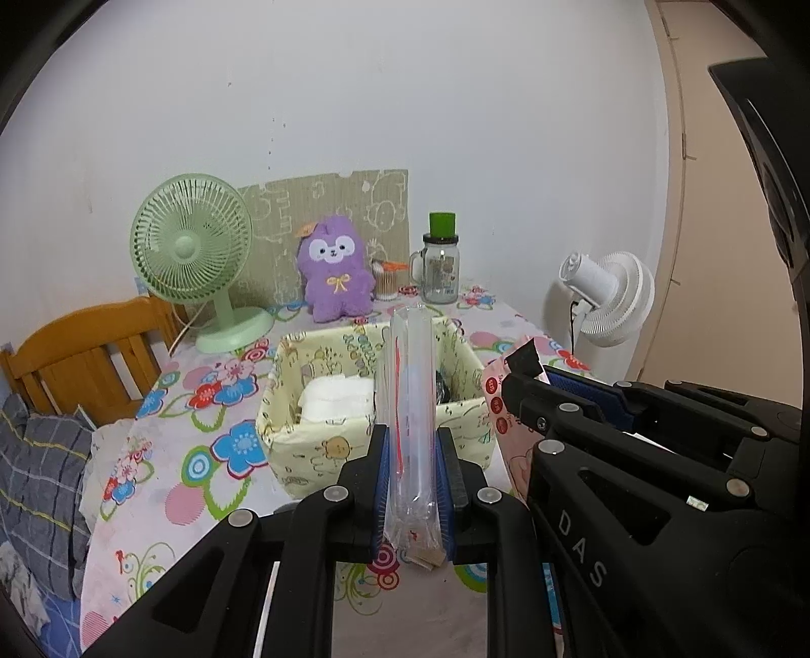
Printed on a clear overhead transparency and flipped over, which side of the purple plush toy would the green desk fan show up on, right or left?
right
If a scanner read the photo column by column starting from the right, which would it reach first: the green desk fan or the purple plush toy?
the purple plush toy
